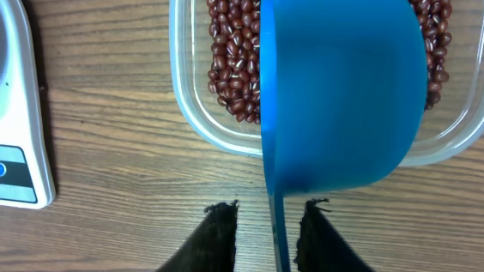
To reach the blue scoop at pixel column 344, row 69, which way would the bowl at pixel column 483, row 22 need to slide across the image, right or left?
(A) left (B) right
A
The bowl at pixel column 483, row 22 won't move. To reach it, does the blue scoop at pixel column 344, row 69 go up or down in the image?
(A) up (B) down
A
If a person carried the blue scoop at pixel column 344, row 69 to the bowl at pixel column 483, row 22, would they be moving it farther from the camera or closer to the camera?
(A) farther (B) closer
A
